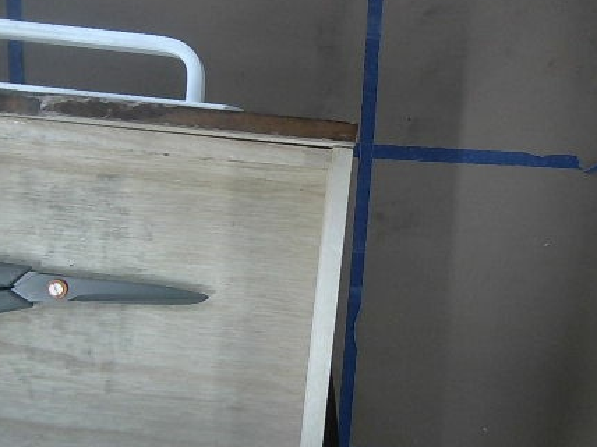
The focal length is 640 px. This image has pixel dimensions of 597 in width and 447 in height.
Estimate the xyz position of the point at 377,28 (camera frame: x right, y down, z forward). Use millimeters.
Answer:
(54, -133, 441)

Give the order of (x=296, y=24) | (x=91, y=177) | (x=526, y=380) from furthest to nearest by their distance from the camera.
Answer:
(x=526, y=380)
(x=296, y=24)
(x=91, y=177)

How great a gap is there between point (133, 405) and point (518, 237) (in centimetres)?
28.9

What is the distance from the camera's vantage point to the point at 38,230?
355 mm

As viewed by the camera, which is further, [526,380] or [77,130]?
[526,380]

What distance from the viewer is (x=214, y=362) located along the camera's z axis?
35.8 centimetres

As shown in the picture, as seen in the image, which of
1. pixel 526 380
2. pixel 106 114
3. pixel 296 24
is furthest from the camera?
pixel 526 380

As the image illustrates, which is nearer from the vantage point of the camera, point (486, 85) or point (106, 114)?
point (106, 114)

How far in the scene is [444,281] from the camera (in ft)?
1.56

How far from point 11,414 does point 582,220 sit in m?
0.40

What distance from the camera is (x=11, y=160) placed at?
0.35 m

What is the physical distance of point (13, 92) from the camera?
0.994 ft

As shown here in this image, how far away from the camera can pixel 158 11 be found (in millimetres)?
444

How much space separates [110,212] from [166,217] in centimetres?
3.0

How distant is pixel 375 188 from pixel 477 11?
139mm

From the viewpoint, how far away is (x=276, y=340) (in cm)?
35.9

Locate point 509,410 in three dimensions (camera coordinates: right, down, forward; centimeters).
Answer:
(16.5, 14.6, 49.2)

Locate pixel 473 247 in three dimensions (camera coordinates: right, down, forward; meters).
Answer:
(0.129, 0.017, 0.468)

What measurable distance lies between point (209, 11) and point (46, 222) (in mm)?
184

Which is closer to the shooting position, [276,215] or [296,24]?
[276,215]

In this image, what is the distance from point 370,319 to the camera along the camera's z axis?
0.48 metres

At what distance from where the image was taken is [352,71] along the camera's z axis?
1.468ft

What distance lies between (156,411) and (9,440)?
8.6 centimetres
